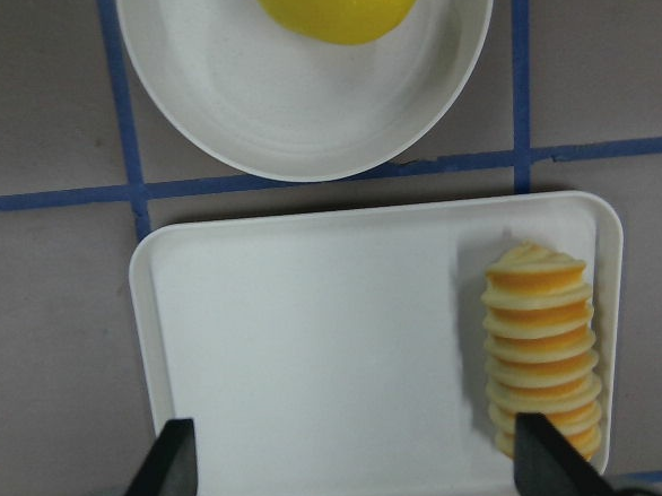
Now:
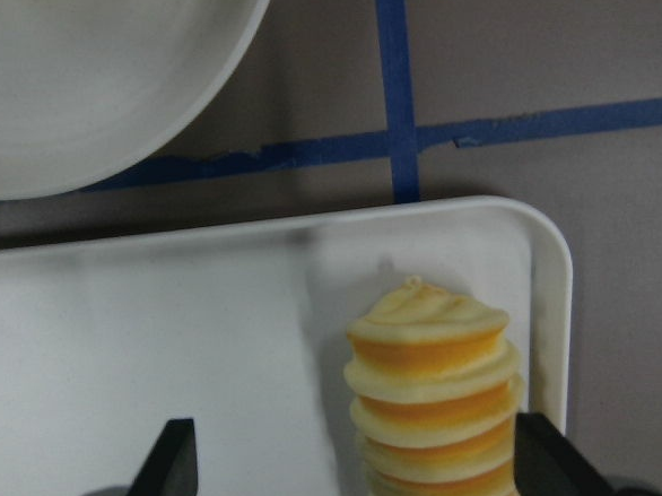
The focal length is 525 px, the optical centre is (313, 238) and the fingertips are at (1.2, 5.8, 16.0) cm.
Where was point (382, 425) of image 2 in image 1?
[509, 326]
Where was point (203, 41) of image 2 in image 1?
[420, 95]
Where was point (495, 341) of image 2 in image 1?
[579, 276]
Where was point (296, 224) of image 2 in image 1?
[459, 204]
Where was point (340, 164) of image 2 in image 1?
[483, 169]
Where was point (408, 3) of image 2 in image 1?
[531, 77]
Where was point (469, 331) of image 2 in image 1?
[566, 267]
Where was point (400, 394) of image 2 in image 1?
[524, 304]
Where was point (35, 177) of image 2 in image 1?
[320, 170]
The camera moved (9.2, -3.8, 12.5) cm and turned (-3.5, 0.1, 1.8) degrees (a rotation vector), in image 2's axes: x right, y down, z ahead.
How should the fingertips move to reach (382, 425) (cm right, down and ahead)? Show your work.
In image 1: (509, 326)
Lens distortion: small
Corrected for the turn = (509, 326) rotated by (3.5, -0.1, -1.8) degrees = (509, 287)
Disparity in y = 287 - 425 = -138 px
Pixels from centre = 287 - 238 = 49 px
Depth = (focal length * move down - pixels from centre * move ahead) / disparity = (525 * (-3.8) - 49 * 12.5) / (-138) = (-1995 - 612.5) / (-138) = -2607.5 / (-138) = 18.9 cm
Right of the camera = (x - centre x) * depth / focal length = (382 - 313) * 18.9 / 525 = 2.5 cm
Down from the camera = (y - centre y) * depth / focal length = (425 - 238) * 18.9 / 525 = 6.7 cm
Offset = (right, down, depth) - fingertips = (2.5, 6.7, 18.9) - (1.2, 5.8, 16.0) = (1.3, 0.9, 2.9) cm
Between the fingers? no
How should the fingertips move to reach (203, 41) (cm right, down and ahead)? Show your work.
In image 1: (420, 95)
Lens distortion: small
Corrected for the turn = (420, 95) rotated by (3.5, -0.1, -1.8) degrees = (416, 57)
Disparity in x = 416 - 203 = 213 px
Pixels from centre = 416 - 313 = 103 px
Depth = (focal length * move right - pixels from centre * move ahead) / disparity = (525 * 9.2 - 103 * 12.5) / 213 = (4830 - 1287.5) / 213 = 3542.5 / 213 = 16.6 cm
Right of the camera = (x - centre x) * depth / focal length = (203 - 313) * 16.6 / 525 = -3.5 cm
Down from the camera = (y - centre y) * depth / focal length = (41 - 238) * 16.6 / 525 = -6.2 cm
Offset = (right, down, depth) - fingertips = (-3.5, -6.2, 16.6) - (1.2, 5.8, 16.0) = (-4.7, -12.0, 0.6) cm
Between the fingers? no
